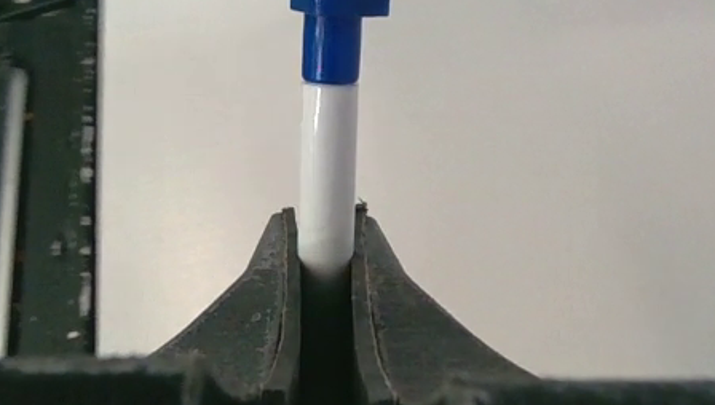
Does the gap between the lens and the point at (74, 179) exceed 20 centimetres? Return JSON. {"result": true}
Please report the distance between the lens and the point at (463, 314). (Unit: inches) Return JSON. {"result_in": 12.8}
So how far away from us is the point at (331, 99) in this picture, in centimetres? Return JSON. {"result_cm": 10.4}
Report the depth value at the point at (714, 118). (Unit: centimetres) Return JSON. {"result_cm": 33.6}
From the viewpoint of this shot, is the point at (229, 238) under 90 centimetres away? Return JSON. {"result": true}
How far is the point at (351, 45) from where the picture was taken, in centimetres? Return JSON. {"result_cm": 10.1}
